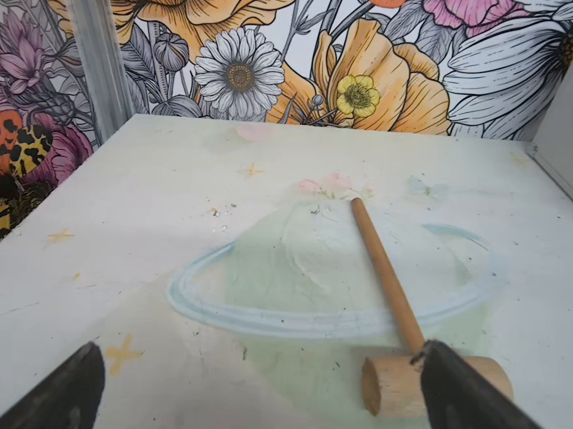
(1) depth check: the mallet located at (x=385, y=270) vs the surface at (x=283, y=27), which is farther
Tell me briefly.
Solution: Farther: the surface at (x=283, y=27)
(2) Depth check: which is nearer the camera, the surface at (x=102, y=425) or the surface at (x=325, y=163)? Tell me briefly.
Solution: The surface at (x=102, y=425) is the nearer one.
(3) Along the viewing direction, how far away is the surface at (x=458, y=407)? (in centimetres) A rough figure will do. Tell me briefly.
Solution: Maybe 9 centimetres.
(4) what depth is the surface at (x=278, y=249) at
(in centimetres) A rough figure will do. Tell me briefly.
Solution: The depth is 29 centimetres.
(5) Could you estimate how far the surface at (x=88, y=115) is from the camera? (in centimetres) A rough figure will do. Tell me briefly.
Solution: 43 centimetres or so.
(6) Distance of the surface at (x=24, y=80) from the lens? (in centimetres) A rough figure will do. Tell me briefly.
Solution: It's 32 centimetres away.
(7) Say how far the surface at (x=24, y=80) is from the mallet located at (x=385, y=270). (in centimetres) A rough figure will do. Tell me briefly.
Solution: Around 40 centimetres, point to point.
(8) Let me check the distance from the surface at (x=278, y=249) to the surface at (x=88, y=115). (in centimetres) A rough figure will do. Tell me briefly.
Solution: The distance is about 35 centimetres.
